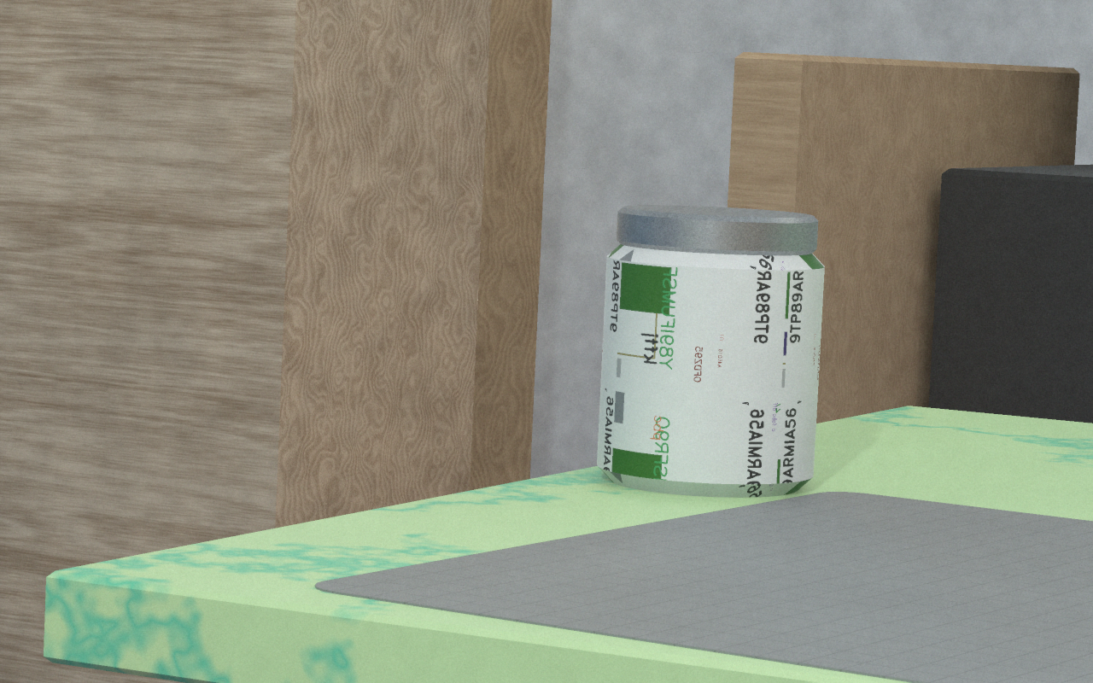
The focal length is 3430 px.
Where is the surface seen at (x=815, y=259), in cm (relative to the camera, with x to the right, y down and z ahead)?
(10.6, -3.2, 135.1)

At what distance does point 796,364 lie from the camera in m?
1.34

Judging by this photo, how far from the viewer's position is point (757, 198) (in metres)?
2.19

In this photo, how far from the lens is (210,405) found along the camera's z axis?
2.51m

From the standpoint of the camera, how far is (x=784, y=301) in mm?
1329

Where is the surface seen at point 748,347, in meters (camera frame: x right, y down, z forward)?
(0.078, 0.002, 1.324)

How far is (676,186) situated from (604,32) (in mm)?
197

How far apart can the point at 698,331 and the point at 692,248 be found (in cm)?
3.2

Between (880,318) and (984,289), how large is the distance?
0.09m

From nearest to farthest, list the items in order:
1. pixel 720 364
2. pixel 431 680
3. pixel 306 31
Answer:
pixel 431 680
pixel 720 364
pixel 306 31

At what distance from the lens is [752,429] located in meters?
1.33

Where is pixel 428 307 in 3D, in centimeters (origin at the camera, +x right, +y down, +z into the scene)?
(-9.2, -2.6, 266.5)

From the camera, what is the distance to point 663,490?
133.6cm

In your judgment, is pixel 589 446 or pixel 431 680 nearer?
pixel 431 680

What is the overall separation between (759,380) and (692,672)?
1.189 feet

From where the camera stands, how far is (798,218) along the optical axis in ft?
4.39

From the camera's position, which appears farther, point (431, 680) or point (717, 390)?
point (717, 390)

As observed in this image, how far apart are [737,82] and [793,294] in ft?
2.86

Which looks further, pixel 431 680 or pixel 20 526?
pixel 20 526

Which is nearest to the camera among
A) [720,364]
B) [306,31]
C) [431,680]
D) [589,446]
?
[431,680]

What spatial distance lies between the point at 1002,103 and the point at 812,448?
118.7 cm

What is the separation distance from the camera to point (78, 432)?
256.5 centimetres

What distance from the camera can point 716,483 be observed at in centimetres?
132.7
